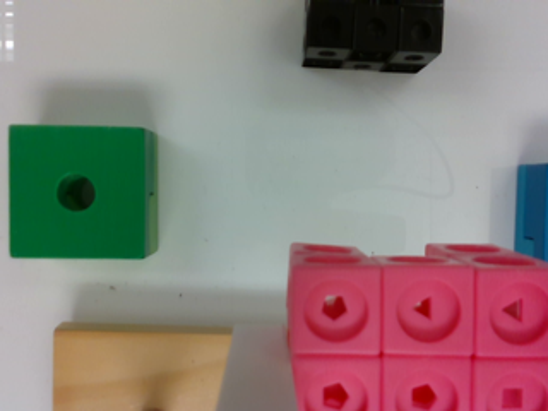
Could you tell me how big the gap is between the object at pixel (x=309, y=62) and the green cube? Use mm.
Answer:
77
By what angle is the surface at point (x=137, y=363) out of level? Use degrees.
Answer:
2
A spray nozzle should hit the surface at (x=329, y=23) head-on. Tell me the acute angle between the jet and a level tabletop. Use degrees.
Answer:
85
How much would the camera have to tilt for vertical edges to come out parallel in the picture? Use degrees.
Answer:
89
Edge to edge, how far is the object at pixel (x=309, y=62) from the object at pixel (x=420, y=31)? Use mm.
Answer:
21
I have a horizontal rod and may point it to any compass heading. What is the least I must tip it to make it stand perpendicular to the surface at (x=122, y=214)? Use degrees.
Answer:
89
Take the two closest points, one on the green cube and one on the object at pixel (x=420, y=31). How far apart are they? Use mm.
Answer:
110
